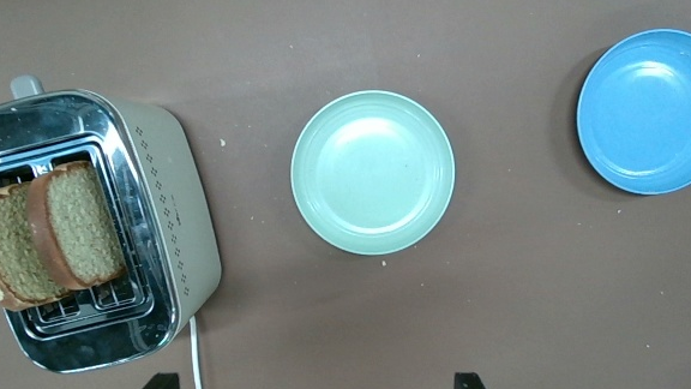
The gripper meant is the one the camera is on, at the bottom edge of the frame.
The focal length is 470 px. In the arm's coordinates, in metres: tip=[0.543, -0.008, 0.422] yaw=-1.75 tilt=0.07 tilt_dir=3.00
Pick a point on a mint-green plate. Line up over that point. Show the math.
Mint-green plate: pixel (372, 162)
Where the gripper would land: (339, 204)
Gap right in the picture ≈ 0.043 m
Gap up in the picture ≈ 0.051 m
Picture right, in the arm's axes = (cos(yaw), sin(yaw)) = (cos(-1.75), sin(-1.75)) = (-0.178, -0.984)
Picture up, in the arm's axes = (-sin(yaw), cos(yaw)) = (0.984, -0.178)
Move = gap right × picture right + gap up × picture up = 0.043 × (-0.178, -0.984) + 0.051 × (0.984, -0.178) = (0.043, -0.051) m
Goal = tip + move = (0.543, -0.008) + (0.043, -0.051) = (0.586, -0.059) m
Length of the move = √(0.043² + (-0.051)²) = 0.067 m
Lined up before the move (within 0.02 m)? 0.067 ≥ 0.02, so no
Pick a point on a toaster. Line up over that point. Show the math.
Toaster: pixel (121, 321)
Where the gripper would land: (339, 204)
Gap right in the picture ≈ -0.197 m
Gap up in the picture ≈ -0.075 m
Picture right, in the arm's axes = (cos(yaw), sin(yaw)) = (cos(-1.75), sin(-1.75)) = (-0.178, -0.984)
Picture up, in the arm's axes = (-sin(yaw), cos(yaw)) = (0.984, -0.178)
Move = gap right × picture right + gap up × picture up = -0.197 × (-0.178, -0.984) + (-0.075) × (0.984, -0.178) = (-0.039, 0.207) m
Goal = tip + move = (0.543, -0.008) + (-0.039, 0.207) = (0.504, 0.199) m
Length of the move = √((-0.039)² + 0.207²) = 0.211 m
Lined up before the move (within 0.02 m)? 0.211 ≥ 0.02, so no
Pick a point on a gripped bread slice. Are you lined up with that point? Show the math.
Gripped bread slice: pixel (76, 240)
Where the gripper would land: (339, 204)
Gap right in the picture ≈ -0.213 m
Gap up in the picture ≈ 0.006 m (measured in the arm's xy plane; from this camera angle, the point appears below the landing spot)
Picture right, in the arm's axes = (cos(yaw), sin(yaw)) = (cos(-1.75), sin(-1.75)) = (-0.178, -0.984)
Picture up, in the arm's axes = (-sin(yaw), cos(yaw)) = (0.984, -0.178)
Move = gap right × picture right + gap up × picture up = -0.213 × (-0.178, -0.984) + 0.006 × (0.984, -0.178) = (0.044, 0.209) m
Goal = tip + move = (0.543, -0.008) + (0.044, 0.209) = (0.587, 0.201) m
Length of the move = √(0.044² + 0.209²) = 0.214 m
Lined up (within 0.02 m)? 0.214 ≥ 0.02, so no
